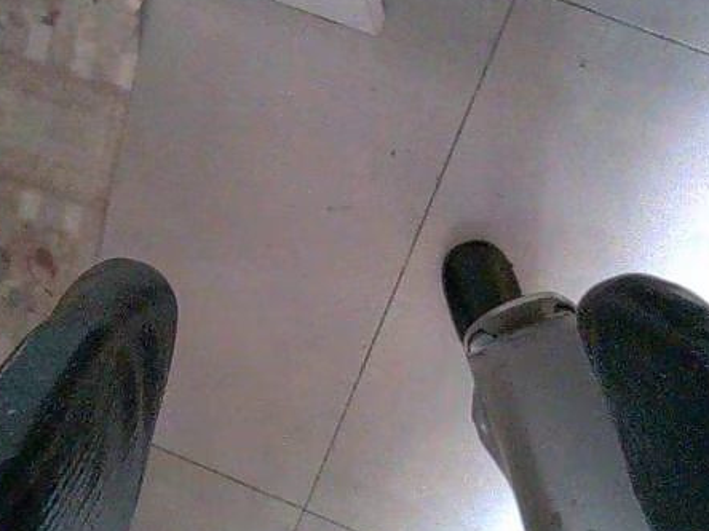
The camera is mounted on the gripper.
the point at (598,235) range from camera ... 24.9 in
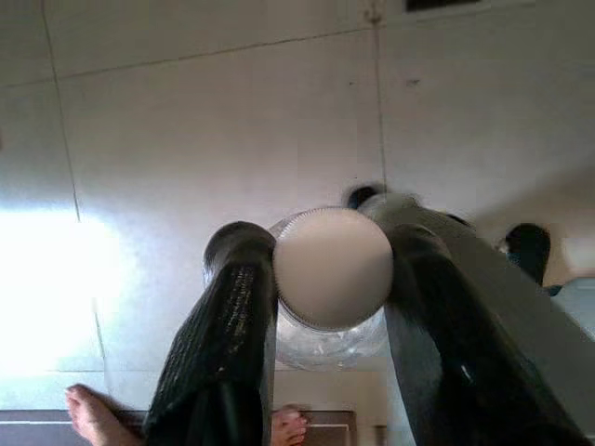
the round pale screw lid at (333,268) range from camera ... 3.4 in
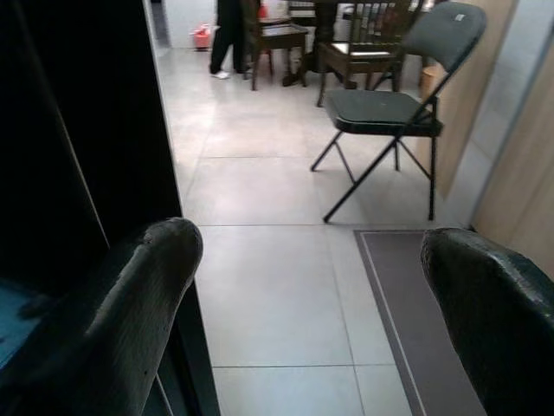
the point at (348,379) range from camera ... 34.7 in
